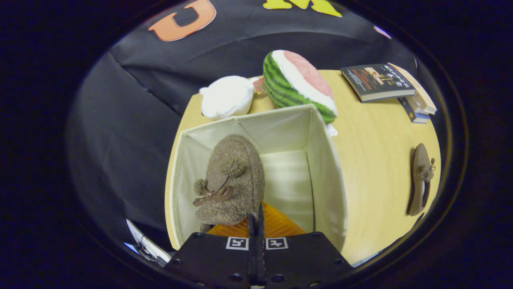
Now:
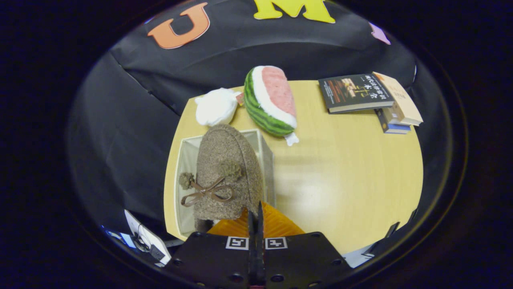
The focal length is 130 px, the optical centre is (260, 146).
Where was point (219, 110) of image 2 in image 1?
[233, 98]
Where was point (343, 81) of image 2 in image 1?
[366, 69]
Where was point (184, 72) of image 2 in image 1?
[187, 65]
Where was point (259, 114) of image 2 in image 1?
[291, 97]
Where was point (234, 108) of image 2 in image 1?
[251, 97]
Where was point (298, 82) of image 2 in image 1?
[318, 71]
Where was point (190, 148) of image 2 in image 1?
[193, 145]
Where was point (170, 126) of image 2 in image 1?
[171, 128]
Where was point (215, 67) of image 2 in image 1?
[222, 58]
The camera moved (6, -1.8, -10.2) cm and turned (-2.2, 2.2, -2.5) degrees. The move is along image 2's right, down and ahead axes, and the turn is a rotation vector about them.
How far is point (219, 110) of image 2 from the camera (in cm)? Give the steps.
In image 1: (233, 98)
Lens distortion: too large to triangulate
Depth by eye ≈ 37.5 cm
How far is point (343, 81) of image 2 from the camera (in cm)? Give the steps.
In image 1: (366, 69)
Lens distortion: too large to triangulate
Depth by eye ≈ 35.0 cm
